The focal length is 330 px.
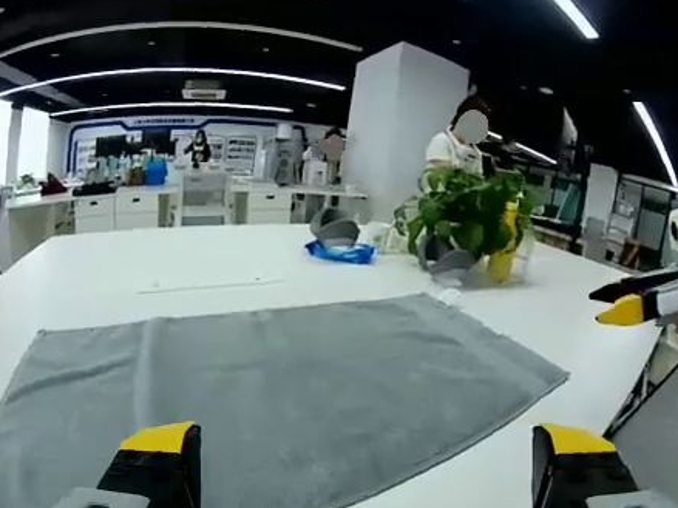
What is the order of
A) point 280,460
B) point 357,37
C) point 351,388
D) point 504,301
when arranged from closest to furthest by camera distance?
point 280,460, point 351,388, point 504,301, point 357,37

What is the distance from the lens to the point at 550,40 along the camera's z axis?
2322 mm

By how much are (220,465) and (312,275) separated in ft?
1.664

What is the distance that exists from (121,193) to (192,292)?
2395 mm

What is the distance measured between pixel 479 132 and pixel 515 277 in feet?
3.850

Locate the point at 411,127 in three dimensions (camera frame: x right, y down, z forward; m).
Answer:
(0.787, -1.456, 3.466)

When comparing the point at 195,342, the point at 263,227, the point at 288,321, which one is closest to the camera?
the point at 195,342

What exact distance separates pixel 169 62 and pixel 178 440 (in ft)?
19.184

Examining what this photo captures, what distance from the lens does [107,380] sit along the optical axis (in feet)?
0.911

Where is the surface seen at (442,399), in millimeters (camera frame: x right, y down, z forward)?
(110, 158, 319)

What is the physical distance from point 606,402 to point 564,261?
114.7cm

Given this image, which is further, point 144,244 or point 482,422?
point 144,244

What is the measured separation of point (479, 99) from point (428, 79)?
2123mm

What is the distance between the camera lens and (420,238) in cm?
84.8

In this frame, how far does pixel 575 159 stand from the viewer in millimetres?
1664

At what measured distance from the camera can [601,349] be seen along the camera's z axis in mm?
427

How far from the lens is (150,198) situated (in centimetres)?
238.9

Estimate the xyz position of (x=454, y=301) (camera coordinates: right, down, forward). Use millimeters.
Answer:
(230, 95, 619)

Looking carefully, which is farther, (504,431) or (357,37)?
(357,37)

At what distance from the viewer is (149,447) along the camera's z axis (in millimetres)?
79

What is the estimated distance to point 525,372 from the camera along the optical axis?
1.215 feet

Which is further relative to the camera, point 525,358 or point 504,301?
point 504,301

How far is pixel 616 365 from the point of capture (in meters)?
0.373
